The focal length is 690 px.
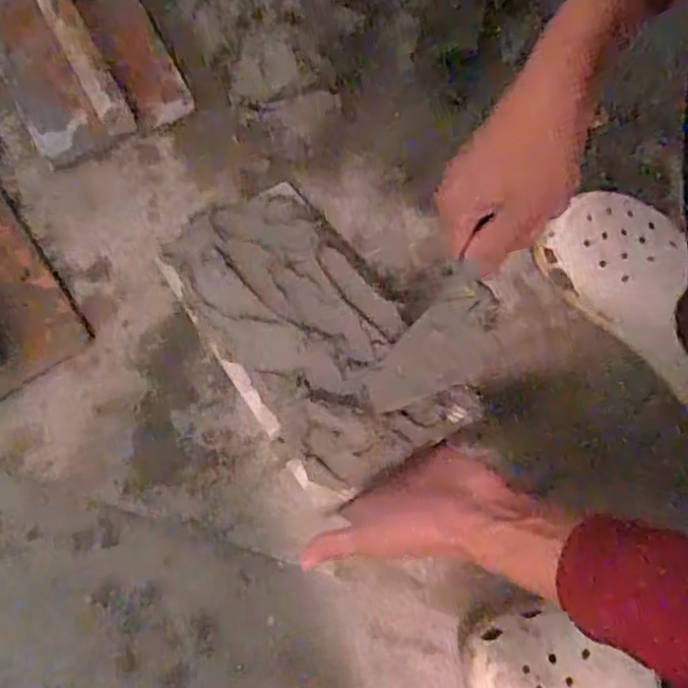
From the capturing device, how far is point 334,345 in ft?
1.68

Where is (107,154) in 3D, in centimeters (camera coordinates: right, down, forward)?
(-21.2, -16.9, 61.3)

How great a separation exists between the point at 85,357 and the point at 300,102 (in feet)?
0.93

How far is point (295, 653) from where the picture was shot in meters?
0.53

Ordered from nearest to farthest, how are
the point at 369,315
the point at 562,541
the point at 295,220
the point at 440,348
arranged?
the point at 562,541 < the point at 440,348 < the point at 369,315 < the point at 295,220

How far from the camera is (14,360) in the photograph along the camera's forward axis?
56.8 centimetres

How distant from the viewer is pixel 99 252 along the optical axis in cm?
59.7

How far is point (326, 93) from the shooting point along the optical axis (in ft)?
1.98

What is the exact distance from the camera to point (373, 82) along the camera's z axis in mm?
611

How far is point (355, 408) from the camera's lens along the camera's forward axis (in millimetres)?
469

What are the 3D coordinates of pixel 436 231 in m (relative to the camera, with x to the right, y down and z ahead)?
(0.079, -0.099, 0.618)

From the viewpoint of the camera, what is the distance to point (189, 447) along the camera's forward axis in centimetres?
55.8

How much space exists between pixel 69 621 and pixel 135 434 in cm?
15.1

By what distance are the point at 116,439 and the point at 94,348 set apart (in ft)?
0.25

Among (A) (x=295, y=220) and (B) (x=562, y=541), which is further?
(A) (x=295, y=220)

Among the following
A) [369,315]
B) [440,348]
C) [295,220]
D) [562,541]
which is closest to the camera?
[562,541]

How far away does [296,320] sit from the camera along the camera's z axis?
529 millimetres

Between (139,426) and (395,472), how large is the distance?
22.0 centimetres

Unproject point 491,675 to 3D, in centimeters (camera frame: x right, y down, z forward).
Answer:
(10.0, 22.9, 48.0)

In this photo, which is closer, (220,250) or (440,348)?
(440,348)

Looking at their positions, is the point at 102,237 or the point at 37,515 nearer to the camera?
the point at 37,515

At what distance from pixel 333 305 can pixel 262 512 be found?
17.2 centimetres

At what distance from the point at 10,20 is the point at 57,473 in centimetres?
41.8
